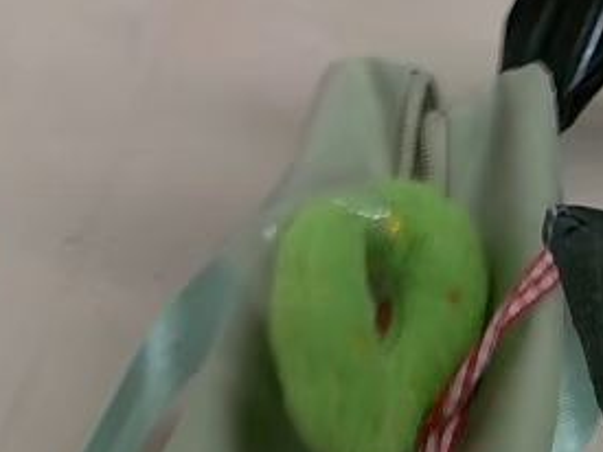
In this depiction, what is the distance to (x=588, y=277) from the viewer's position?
100 millimetres

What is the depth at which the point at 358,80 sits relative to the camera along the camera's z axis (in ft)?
0.887

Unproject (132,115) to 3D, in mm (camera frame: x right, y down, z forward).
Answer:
(-98, -65, 498)

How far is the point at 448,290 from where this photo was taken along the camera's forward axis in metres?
0.199

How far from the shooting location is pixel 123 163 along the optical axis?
1.534 feet

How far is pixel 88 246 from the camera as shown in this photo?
424 mm

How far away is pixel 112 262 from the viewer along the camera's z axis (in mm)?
416

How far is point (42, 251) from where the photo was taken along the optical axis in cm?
42.5

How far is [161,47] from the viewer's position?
54.7cm

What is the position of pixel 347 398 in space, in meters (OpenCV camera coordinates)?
(0.009, 0.036, 0.184)

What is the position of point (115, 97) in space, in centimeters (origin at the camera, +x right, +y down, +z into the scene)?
(-11.2, -7.7, 51.2)

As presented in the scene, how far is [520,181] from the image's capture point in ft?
0.753
